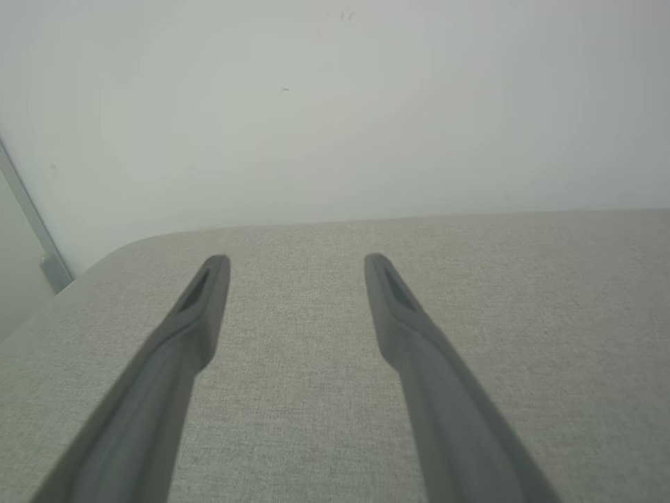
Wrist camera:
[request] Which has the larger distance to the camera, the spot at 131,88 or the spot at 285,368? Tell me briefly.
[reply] The spot at 131,88 is deeper.
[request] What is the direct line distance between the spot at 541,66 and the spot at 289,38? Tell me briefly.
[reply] Best guess: 39 cm.
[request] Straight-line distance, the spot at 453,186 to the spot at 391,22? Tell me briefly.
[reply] It's about 29 cm.
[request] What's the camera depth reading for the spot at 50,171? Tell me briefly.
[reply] Its depth is about 66 cm.
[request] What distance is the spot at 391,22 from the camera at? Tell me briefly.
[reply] 50 cm, roughly.
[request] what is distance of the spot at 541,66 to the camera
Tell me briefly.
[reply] Roughly 52 cm.
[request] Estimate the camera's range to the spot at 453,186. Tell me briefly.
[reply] Roughly 63 cm.
